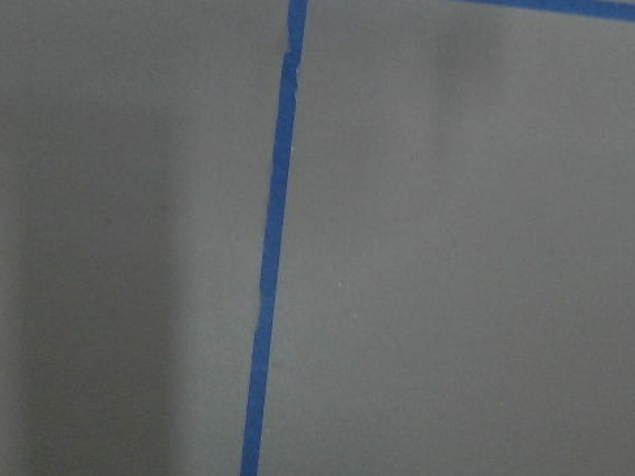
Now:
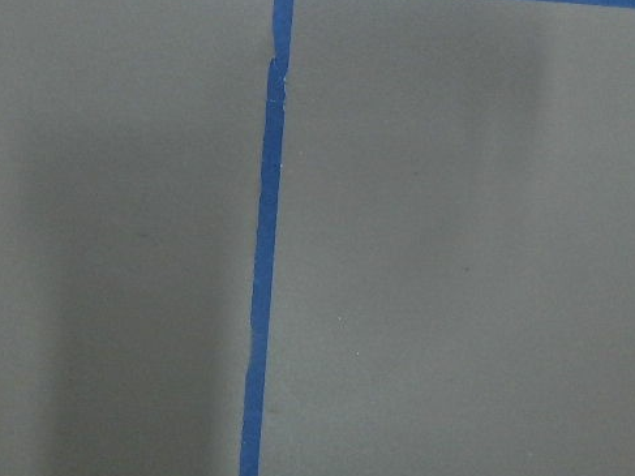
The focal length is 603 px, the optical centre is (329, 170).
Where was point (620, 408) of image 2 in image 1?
[578, 367]
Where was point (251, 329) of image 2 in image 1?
[260, 294]
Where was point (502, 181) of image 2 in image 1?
[487, 169]
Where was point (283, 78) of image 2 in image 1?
[296, 71]
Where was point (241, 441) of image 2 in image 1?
[249, 392]
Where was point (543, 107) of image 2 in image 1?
[525, 104]
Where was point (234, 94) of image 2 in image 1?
[250, 84]
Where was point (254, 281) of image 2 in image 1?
[265, 252]
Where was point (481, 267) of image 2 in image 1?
[465, 244]
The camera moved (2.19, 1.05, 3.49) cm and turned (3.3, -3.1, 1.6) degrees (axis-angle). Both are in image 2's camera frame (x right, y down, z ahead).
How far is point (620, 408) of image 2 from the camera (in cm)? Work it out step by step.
Same point in image 1: (578, 367)
Lens distortion: small
Corrected for the turn = (578, 367) rotated by (-3.3, 3.1, -1.6) degrees = (629, 404)
Disparity in x = 629 - 620 = 9 px, too small to triangulate
Depth by eye ~ 31.8 cm
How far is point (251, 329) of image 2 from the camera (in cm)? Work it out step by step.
Same point in image 1: (260, 294)
Lens distortion: small
Corrected for the turn = (260, 294) rotated by (-3.3, 3.1, -1.6) degrees = (296, 331)
Disparity in x = 296 - 251 = 45 px
Pixels from centre = 296 - 329 = -33 px
Depth = (focal length * move right - pixels from centre * move ahead) / disparity = (603 * 2.19 - (-33) * 3.49) / 45 = (1320.57 - (-115.17)) / 45 = 1435.74 / 45 = 31.9 cm
